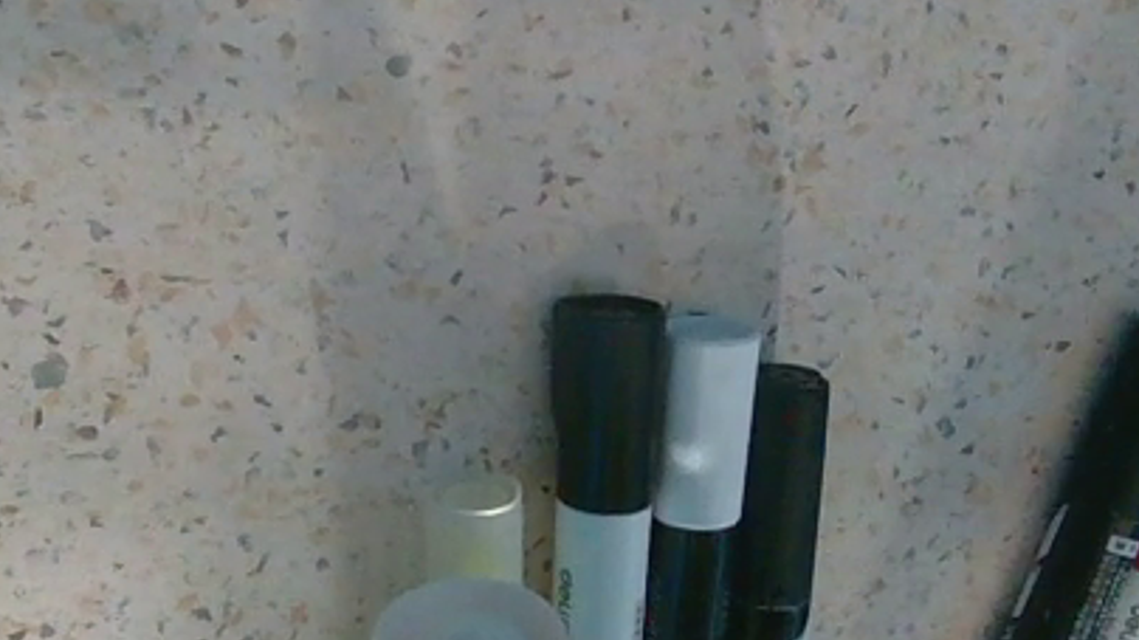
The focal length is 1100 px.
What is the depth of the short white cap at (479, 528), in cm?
16.8
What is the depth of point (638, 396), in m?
0.16
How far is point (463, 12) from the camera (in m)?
0.15
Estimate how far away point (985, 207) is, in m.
0.19
